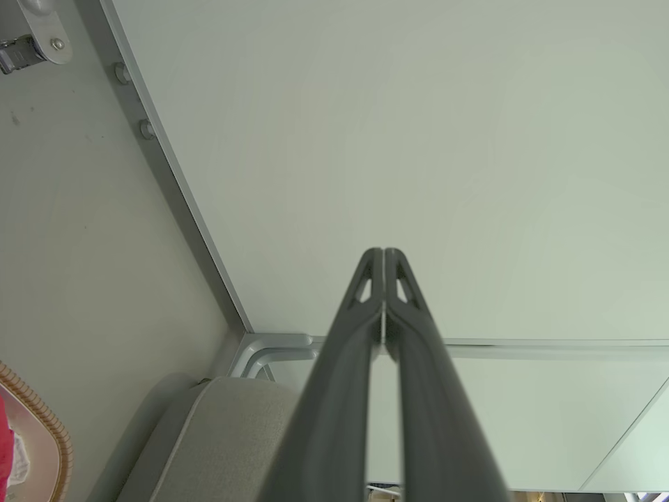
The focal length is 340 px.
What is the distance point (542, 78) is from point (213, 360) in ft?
3.037

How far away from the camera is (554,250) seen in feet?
2.013

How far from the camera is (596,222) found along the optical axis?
1.836ft

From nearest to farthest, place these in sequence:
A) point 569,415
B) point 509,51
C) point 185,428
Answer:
point 509,51 → point 185,428 → point 569,415

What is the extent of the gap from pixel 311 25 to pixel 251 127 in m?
0.190

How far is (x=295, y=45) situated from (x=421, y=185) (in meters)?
0.299

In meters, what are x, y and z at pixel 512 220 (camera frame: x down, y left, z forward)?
(-0.056, -0.331, 0.596)

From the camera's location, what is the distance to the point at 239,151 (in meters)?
0.619

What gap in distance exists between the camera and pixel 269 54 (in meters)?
0.511

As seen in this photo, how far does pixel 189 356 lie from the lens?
818 millimetres

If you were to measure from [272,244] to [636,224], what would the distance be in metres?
0.702

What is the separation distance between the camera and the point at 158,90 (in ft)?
1.900

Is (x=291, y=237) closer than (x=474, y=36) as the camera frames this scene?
No

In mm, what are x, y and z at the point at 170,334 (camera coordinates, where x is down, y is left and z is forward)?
(175, 343, 757)

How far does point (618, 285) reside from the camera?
63.2cm

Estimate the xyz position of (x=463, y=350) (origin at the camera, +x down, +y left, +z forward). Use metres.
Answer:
(0.248, -0.322, 0.820)

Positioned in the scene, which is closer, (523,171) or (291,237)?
(523,171)

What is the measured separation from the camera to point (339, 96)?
0.528 meters

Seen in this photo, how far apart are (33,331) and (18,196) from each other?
0.600 feet

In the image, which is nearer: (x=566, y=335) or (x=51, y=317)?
(x=51, y=317)

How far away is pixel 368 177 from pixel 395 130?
0.096 m

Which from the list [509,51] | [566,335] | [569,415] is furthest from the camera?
[569,415]

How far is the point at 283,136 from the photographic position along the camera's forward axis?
0.586 metres
